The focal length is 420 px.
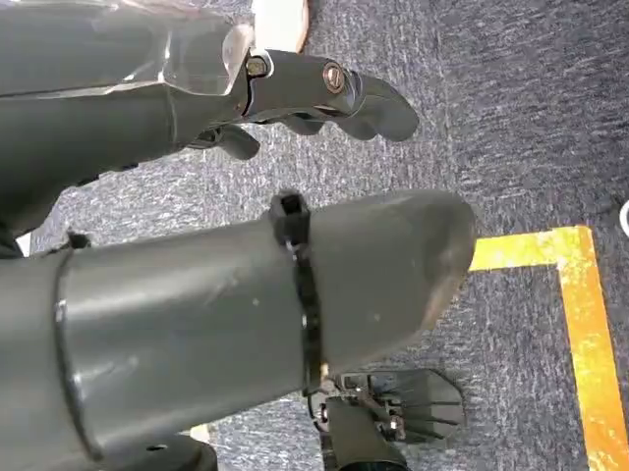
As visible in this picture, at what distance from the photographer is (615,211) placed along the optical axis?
505 mm

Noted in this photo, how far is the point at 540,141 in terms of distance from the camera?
1.808 ft

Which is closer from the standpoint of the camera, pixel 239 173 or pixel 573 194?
pixel 573 194

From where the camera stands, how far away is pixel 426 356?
0.582 meters

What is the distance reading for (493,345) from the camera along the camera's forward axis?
1.794 ft

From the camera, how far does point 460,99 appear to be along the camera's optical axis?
0.603 meters

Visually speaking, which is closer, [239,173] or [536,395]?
[536,395]

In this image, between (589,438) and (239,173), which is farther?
(239,173)

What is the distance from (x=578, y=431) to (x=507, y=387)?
0.087 meters

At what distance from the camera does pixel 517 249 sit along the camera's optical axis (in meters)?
0.548

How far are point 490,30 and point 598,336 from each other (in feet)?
1.415

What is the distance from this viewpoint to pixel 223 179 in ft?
2.551

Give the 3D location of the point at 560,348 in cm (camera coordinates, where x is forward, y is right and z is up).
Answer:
(51.4, 30.2, -14.0)

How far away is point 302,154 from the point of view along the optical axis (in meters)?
0.709

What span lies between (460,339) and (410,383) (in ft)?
0.302

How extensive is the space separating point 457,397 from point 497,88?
425 mm

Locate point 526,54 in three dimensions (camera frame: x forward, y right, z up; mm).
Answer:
(570, 288, 246)

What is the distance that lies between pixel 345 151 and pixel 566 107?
30.8cm

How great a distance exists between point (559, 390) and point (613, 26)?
460mm

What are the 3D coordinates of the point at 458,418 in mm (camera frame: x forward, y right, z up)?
(550, 189, -241)

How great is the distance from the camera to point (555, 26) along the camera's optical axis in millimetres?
559
